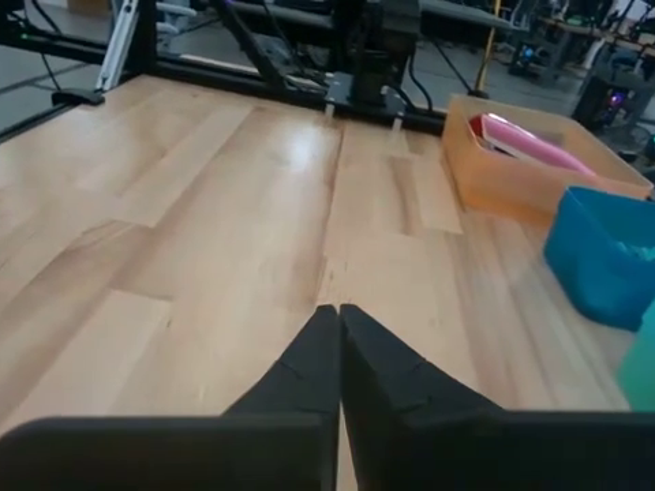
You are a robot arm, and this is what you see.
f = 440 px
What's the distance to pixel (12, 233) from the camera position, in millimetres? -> 310
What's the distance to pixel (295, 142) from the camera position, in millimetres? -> 571
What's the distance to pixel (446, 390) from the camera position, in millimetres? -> 65
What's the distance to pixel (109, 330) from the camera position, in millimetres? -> 256
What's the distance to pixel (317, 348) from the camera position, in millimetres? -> 79
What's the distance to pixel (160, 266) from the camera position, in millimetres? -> 314
